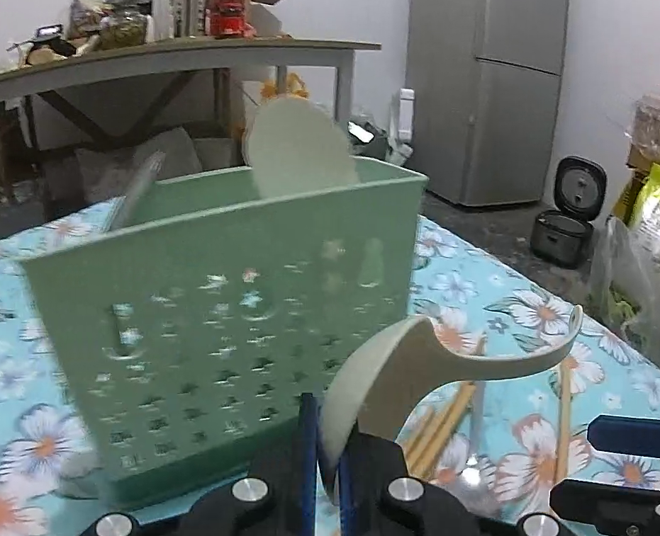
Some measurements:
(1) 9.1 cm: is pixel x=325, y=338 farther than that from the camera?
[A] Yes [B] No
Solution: A
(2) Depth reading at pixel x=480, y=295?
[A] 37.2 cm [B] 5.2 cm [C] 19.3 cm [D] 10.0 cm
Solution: A
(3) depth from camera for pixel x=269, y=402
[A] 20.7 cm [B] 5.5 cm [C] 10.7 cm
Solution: A
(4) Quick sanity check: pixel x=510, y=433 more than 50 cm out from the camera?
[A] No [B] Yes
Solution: A
